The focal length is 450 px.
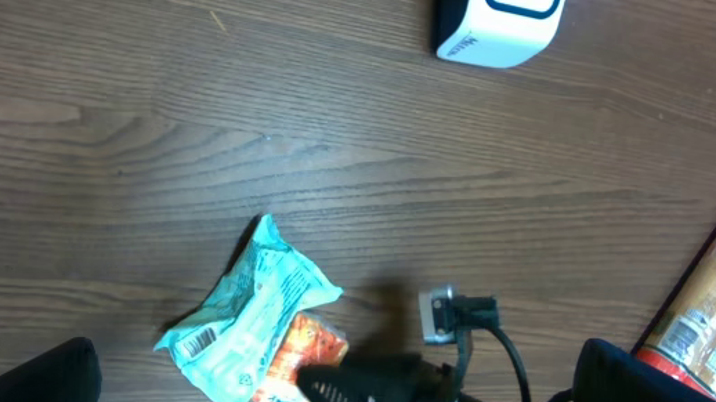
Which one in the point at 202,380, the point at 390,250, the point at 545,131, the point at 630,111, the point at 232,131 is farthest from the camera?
the point at 630,111

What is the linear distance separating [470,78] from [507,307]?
0.221 metres

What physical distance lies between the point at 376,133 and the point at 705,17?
443 millimetres

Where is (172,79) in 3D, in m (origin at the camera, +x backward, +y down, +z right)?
(-0.328, -0.091, -0.139)

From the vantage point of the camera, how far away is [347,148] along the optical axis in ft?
1.245

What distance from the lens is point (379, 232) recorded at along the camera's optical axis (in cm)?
39.0

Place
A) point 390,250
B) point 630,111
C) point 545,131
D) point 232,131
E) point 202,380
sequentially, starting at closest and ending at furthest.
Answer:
1. point 202,380
2. point 232,131
3. point 390,250
4. point 545,131
5. point 630,111

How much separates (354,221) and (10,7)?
0.957ft

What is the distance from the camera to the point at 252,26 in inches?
13.80

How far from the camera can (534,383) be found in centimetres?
45.2

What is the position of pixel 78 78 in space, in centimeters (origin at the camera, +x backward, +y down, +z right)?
(-30.4, -8.7, -19.8)

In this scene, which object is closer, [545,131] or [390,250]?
[390,250]

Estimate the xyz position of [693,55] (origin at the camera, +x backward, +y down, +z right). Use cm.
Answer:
(-53.6, -16.6, 38.3)

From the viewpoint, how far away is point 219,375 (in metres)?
0.317

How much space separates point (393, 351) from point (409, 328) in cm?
2.5

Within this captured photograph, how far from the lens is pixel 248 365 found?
0.320m

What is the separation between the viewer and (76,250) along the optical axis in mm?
304

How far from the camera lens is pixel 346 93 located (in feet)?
1.244

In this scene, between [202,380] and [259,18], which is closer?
[202,380]

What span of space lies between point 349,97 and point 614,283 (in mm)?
349

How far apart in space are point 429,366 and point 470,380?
0.374 ft

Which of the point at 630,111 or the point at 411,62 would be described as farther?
the point at 630,111

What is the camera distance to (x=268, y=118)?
1.165ft
